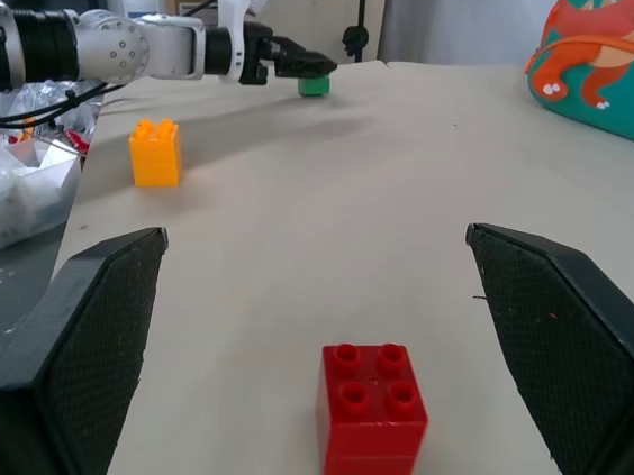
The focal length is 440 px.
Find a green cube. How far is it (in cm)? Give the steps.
Position in the image: (309, 87)
Endpoints: (298, 88), (329, 86)
Apparent span = √((329 - 298)² + (88 - 86)²) = 31 px
Real span ≈ 3.7 cm
Depth = focal length × real span / apparent span = 440 × 3.7 / 31 = 52.5 cm
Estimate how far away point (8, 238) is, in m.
1.241
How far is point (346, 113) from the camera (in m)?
0.504
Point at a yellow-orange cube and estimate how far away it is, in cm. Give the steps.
Position in the image: (154, 144)
Endpoints: (155, 125), (155, 185)
Apparent span = 185 - 125 = 60 px
Real span ≈ 4.6 cm
Depth = focal length × real span / apparent span = 440 × 4.6 / 60 = 33.7 cm
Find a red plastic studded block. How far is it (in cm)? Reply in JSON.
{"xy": [371, 419], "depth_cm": 13.7}
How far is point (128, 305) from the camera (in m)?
0.081
